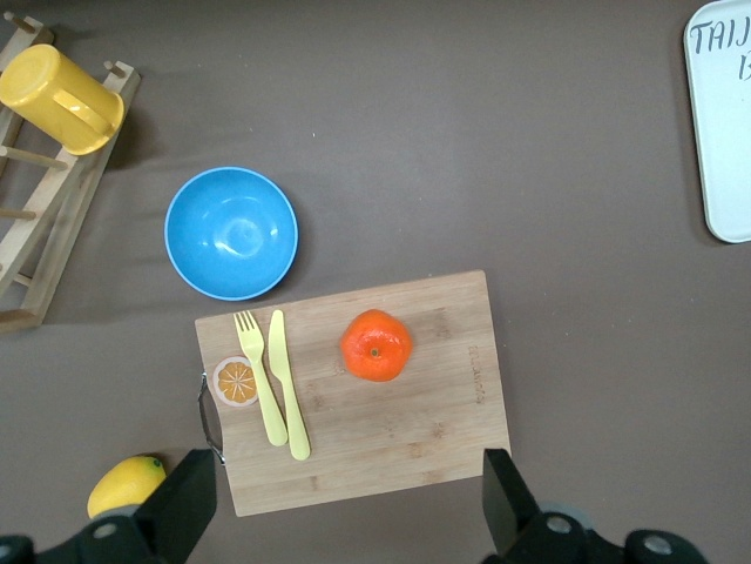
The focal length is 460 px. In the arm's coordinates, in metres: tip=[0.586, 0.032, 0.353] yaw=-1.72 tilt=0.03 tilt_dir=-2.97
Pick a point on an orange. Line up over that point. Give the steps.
Orange: pixel (377, 341)
Spot straight below the gripper: (367, 312)
Offset right in the picture ≈ 0.011 m
Offset up in the picture ≈ -0.025 m
Picture right, in the arm's axes = (cos(yaw), sin(yaw)) = (cos(-1.72), sin(-1.72)) = (-0.149, -0.989)
Picture up, in the arm's axes = (-sin(yaw), cos(yaw)) = (0.989, -0.149)
Move = offset right × picture right + offset up × picture up = 0.011 × (-0.149, -0.989) + (-0.025) × (0.989, -0.149) = (-0.026, -0.007) m
New position = tip + move = (0.586, 0.032) + (-0.026, -0.007) = (0.560, 0.025) m
Distance to move = √((-0.026)² + (-0.007)²) = 0.027 m
Lined up before the move (within 0.02 m)? 0.027 ≥ 0.02, so no
